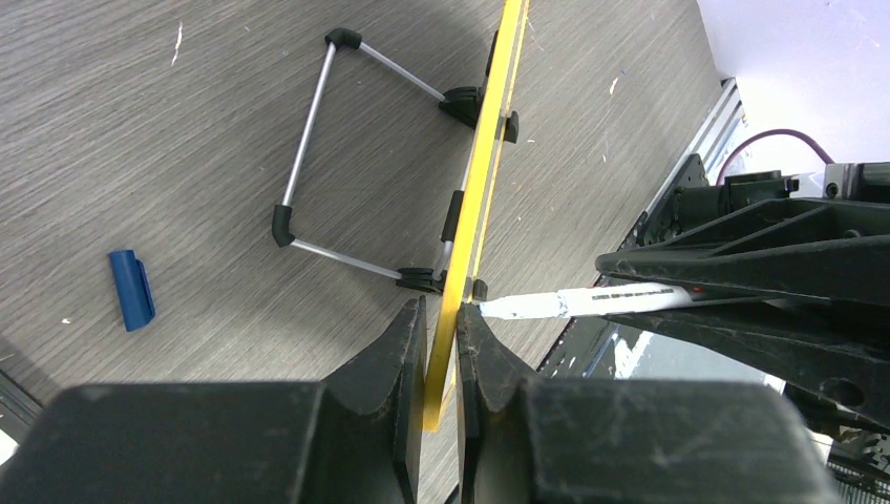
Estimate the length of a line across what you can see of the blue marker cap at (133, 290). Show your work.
Physical size ≈ 4.2 cm
Endpoints: (123, 249), (142, 328)
Apparent size = √((142 − 123)² + (328 − 249)²) = 81 px
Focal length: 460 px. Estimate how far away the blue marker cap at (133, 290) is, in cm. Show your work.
Depth = focal length × physical size ÷ apparent size = 460 × 4.2 ÷ 81 = 23.9 cm
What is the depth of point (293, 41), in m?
0.294
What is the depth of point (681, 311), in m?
0.159
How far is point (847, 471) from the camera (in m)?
3.020
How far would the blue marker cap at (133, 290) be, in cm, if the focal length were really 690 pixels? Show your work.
Depth = focal length × physical size ÷ apparent size = 690 × 4.2 ÷ 81 = 35.8 cm
